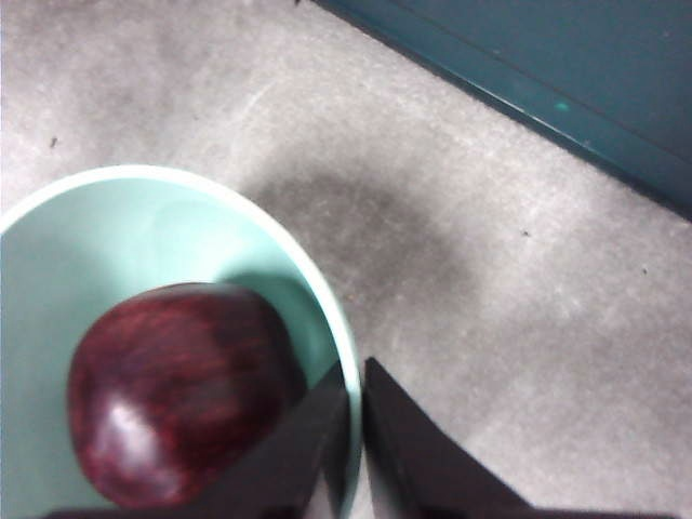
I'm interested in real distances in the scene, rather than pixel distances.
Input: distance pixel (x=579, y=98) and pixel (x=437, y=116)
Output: approx. 1.7 inches
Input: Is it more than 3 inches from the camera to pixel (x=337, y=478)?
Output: yes
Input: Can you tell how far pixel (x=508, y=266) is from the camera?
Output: approx. 6.0 inches
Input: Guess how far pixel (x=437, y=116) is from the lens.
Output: approx. 6.4 inches
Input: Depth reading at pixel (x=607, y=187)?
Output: approx. 5.8 inches
